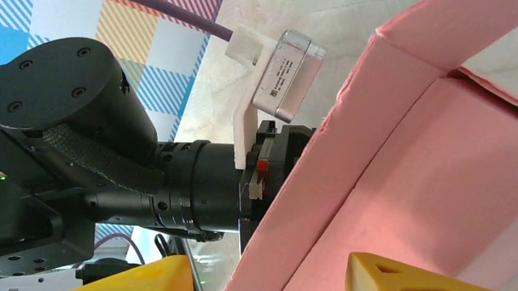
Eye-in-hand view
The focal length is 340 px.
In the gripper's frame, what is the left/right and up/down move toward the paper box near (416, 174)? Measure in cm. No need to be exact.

4 to the right, 2 up

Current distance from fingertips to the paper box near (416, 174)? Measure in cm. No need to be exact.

5

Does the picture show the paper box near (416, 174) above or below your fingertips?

above

